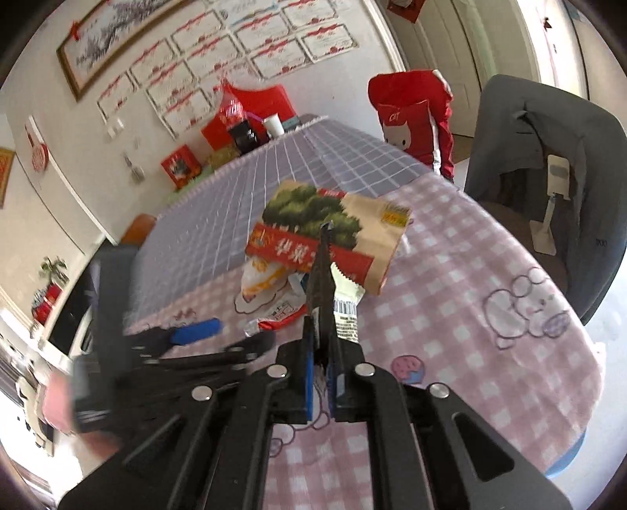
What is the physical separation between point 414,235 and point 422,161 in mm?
690

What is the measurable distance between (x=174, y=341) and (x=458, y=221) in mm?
308

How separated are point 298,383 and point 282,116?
1.10 metres

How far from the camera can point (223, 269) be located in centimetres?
34.9

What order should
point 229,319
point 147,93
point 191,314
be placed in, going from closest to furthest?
point 229,319, point 191,314, point 147,93

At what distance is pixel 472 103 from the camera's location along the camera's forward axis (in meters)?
1.38

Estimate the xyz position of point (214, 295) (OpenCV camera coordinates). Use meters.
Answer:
(-0.141, 0.046, 0.314)

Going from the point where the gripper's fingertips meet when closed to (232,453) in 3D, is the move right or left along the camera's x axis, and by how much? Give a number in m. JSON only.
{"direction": "left", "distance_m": 0.021}

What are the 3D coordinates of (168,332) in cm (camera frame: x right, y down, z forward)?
(-14.1, 6.6, 19.4)

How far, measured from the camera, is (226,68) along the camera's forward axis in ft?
2.80

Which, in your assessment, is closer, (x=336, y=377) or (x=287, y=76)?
(x=336, y=377)

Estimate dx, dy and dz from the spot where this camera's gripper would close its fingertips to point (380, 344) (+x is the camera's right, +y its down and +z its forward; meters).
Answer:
(0.049, 0.026, 0.045)

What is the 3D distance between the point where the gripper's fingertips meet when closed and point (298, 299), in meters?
0.12

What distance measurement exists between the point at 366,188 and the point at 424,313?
21.4 cm

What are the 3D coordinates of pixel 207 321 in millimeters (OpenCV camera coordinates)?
(-115, 62, 233)

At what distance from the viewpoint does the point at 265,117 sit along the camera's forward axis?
2.936ft

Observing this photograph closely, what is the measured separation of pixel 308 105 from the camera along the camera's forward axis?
3.530 feet

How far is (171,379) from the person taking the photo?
3.90 inches

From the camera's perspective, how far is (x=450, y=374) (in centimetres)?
13.4

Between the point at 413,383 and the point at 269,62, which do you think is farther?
the point at 269,62

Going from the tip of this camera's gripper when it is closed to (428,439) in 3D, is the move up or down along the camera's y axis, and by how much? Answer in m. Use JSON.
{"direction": "down", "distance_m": 0.017}

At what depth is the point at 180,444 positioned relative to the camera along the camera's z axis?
0.137 ft

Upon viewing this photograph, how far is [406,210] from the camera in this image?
0.701 feet

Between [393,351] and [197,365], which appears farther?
[393,351]

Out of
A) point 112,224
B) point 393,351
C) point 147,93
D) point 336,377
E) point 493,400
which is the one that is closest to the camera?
point 336,377

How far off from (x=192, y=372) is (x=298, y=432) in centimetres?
9.6

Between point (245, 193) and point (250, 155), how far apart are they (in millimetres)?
349
